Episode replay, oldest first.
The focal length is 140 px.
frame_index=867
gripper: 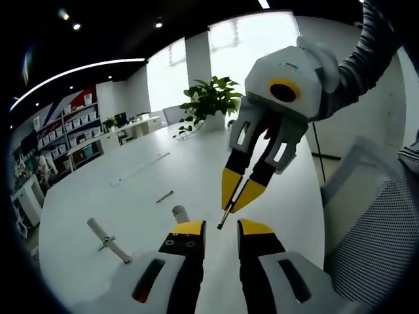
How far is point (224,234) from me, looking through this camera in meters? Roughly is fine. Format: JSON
{"estimate_m": 0.2}
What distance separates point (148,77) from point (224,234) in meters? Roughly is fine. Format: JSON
{"estimate_m": 5.0}
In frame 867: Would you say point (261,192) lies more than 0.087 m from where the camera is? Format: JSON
{"estimate": true}
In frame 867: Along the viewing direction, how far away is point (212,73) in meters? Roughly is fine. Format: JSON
{"estimate_m": 2.5}
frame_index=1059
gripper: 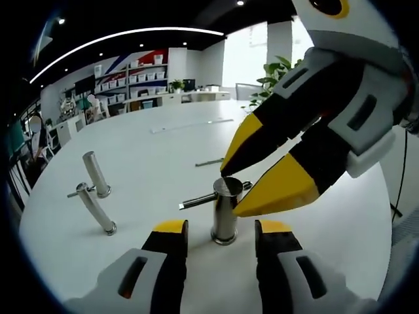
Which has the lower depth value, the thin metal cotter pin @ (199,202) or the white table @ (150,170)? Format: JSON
{"estimate": "thin metal cotter pin"}
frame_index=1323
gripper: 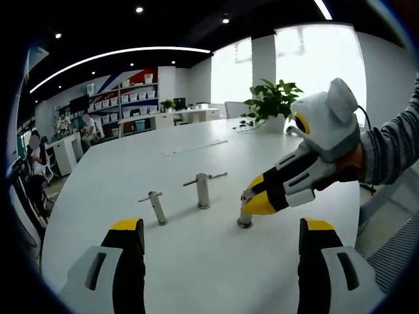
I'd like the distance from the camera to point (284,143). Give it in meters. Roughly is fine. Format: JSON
{"estimate_m": 0.6}
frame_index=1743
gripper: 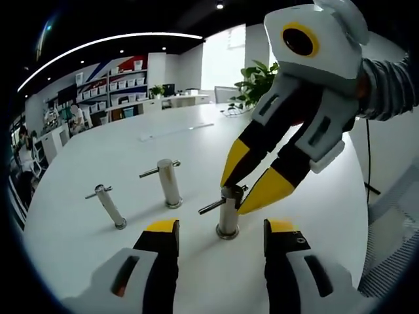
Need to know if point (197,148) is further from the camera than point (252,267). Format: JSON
{"estimate": true}
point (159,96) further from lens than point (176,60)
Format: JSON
{"estimate": false}
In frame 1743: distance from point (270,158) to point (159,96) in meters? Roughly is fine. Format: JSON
{"estimate_m": 3.3}
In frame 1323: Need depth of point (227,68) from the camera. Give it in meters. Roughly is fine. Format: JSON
{"estimate_m": 3.5}
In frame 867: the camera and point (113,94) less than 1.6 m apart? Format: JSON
{"estimate": false}
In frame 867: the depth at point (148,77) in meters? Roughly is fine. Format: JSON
{"estimate_m": 3.6}
